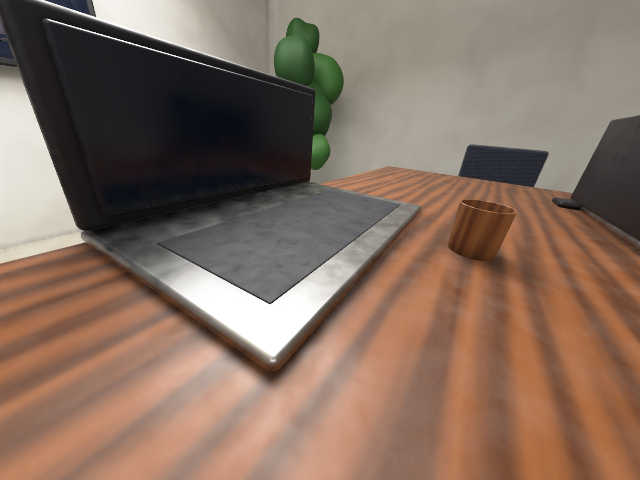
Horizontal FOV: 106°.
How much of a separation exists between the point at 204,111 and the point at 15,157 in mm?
2206

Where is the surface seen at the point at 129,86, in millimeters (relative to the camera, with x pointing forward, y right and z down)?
(353, -280, -226)

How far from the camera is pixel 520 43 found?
1.921 metres

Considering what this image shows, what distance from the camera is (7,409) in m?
0.163

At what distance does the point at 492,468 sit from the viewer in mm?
155

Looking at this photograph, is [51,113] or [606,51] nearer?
[51,113]

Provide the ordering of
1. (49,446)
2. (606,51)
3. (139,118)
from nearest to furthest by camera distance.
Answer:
(49,446) → (139,118) → (606,51)

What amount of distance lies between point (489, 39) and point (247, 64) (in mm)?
2489

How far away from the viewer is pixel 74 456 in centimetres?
14.4

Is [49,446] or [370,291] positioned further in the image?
[370,291]

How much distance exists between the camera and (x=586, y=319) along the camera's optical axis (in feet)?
0.987

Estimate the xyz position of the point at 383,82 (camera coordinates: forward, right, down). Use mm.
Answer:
(2517, 666, -1651)

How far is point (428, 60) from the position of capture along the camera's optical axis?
226.3cm

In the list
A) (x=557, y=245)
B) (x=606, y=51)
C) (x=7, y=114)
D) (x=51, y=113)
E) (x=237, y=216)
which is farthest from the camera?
(x=606, y=51)

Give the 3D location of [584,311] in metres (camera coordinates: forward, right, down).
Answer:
(0.315, 0.348, 0.094)

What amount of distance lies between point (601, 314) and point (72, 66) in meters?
0.746

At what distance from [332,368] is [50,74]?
47.1 centimetres

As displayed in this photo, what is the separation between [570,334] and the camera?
0.274 m

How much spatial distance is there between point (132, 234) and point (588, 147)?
9.702 feet

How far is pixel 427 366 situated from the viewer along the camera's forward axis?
0.220m

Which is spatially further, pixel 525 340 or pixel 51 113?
pixel 51 113

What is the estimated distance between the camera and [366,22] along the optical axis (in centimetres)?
242.8

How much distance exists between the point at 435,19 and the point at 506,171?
5.162ft
